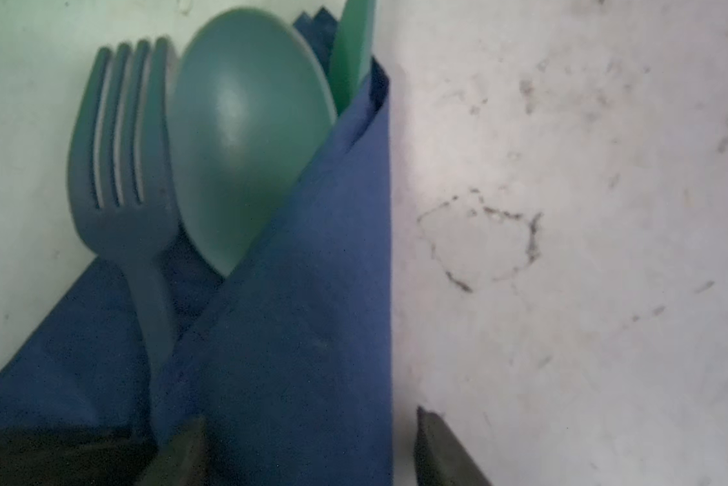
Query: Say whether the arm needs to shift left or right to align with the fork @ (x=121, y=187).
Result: Left, no doubt.
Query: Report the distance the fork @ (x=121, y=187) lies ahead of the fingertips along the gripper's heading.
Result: Still 2.1 centimetres.
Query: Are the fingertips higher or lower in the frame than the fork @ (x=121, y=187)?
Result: The fingertips are lower in the frame.
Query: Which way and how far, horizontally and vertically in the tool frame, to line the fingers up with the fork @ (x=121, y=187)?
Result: It's 3.7 centimetres left and 4.7 centimetres up.
